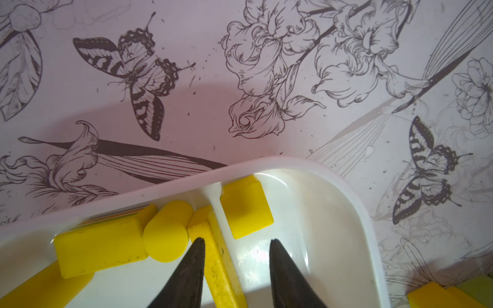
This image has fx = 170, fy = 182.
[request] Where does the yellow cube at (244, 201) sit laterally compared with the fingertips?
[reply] The side-to-side move that centers the gripper on the yellow cube at (244, 201) is 0.004 m right.
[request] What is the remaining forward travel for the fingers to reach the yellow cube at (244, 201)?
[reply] Measured along the approach axis, the fingertips are short of the yellow cube at (244, 201) by 0.028 m.
